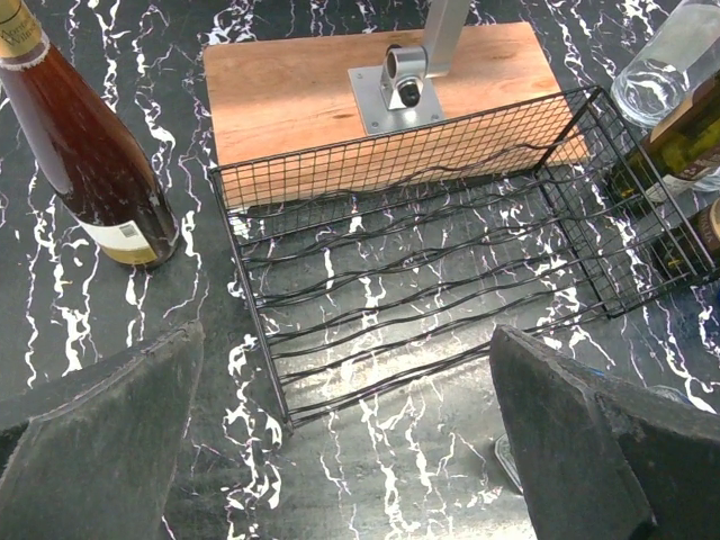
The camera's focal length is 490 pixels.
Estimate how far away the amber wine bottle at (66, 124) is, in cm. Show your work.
Physical size ~ 5.6 cm
Edges: (30, 149), (101, 101)
Size in pixels = sqrt((101 - 30)**2 + (149 - 101)**2) = 86 px
Distance = focal length * physical size / size in pixels = 490 * 5.6 / 86 = 31.9 cm
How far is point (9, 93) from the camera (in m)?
0.279
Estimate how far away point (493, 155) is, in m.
0.555
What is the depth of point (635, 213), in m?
0.585
